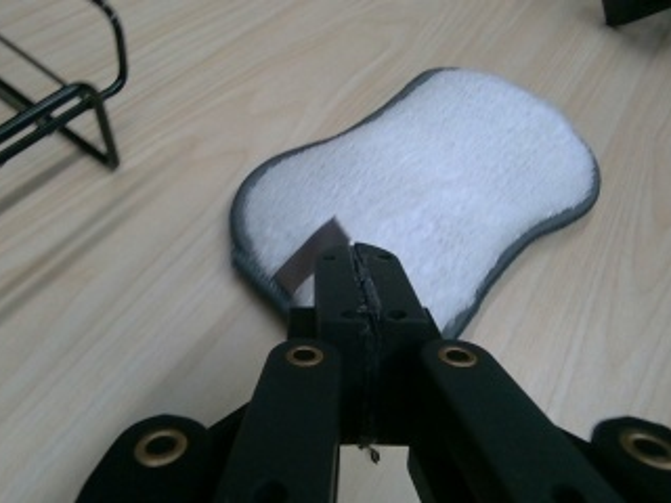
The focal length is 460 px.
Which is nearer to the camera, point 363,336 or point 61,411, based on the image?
point 363,336

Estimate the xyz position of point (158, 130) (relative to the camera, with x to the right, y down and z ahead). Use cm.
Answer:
(-7.6, -5.2, 19.0)

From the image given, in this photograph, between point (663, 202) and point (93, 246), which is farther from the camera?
point (663, 202)

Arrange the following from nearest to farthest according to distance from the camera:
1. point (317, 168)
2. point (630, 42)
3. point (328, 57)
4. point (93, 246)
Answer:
point (93, 246) < point (317, 168) < point (328, 57) < point (630, 42)

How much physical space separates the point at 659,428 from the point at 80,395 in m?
0.142

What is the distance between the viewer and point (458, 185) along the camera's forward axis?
7.56 inches

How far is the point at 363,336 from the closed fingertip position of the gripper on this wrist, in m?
0.033

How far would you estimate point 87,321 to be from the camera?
0.145 metres

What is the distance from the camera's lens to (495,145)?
0.209 meters

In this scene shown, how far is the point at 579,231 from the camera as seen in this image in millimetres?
207

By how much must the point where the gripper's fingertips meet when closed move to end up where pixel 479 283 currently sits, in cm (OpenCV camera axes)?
(4.9, 0.6, 6.0)

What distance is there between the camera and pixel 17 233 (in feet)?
0.508

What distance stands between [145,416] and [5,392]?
0.139 feet

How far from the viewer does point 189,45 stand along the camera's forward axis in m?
0.221

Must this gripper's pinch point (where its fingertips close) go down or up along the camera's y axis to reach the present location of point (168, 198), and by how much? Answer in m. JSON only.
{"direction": "up", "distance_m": 0.027}

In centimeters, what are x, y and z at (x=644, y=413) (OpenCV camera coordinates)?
(11.1, 5.8, 16.8)

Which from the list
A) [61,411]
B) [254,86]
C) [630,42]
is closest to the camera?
[61,411]

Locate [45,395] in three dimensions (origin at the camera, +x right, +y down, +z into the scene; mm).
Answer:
(-88, 44, 132)

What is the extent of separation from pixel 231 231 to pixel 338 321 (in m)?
0.099

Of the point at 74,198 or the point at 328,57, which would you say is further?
the point at 328,57

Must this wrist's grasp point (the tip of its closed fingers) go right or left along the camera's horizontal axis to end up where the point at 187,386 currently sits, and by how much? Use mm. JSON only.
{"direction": "left", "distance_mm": 51}

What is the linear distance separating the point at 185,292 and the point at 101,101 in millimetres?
70

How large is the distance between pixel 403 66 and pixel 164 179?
14.1cm

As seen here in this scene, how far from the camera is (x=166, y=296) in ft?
0.508

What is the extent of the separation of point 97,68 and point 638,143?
0.899 feet

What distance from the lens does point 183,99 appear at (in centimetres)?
20.1

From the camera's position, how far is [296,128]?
0.675 ft
